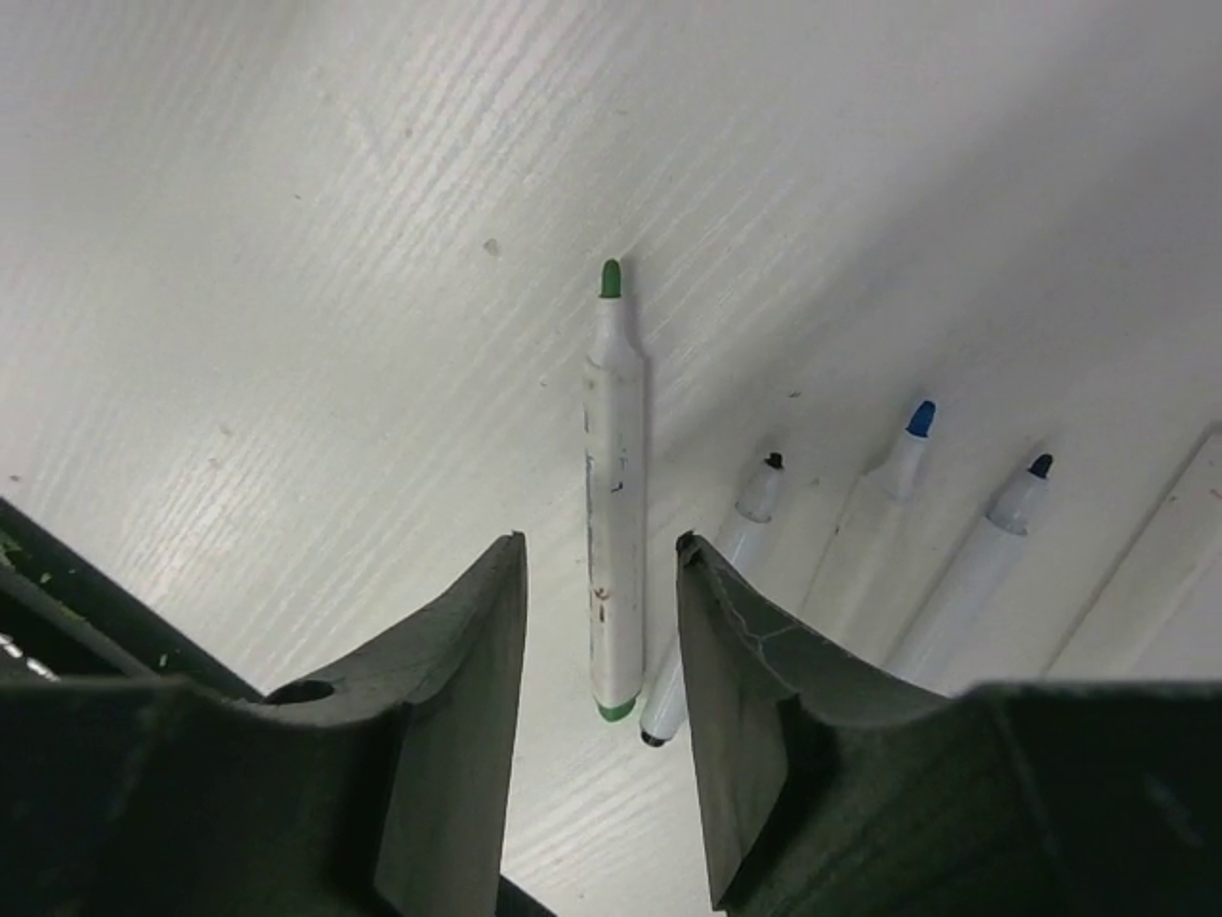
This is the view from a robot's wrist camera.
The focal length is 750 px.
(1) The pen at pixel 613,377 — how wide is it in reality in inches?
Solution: 0.5 in
